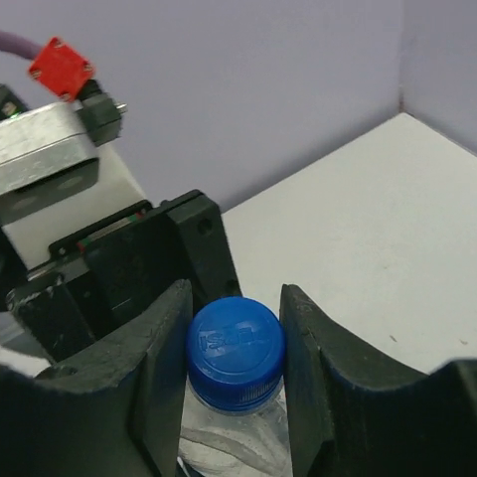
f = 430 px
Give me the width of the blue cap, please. 2.7 cm
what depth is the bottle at 11.6 cm
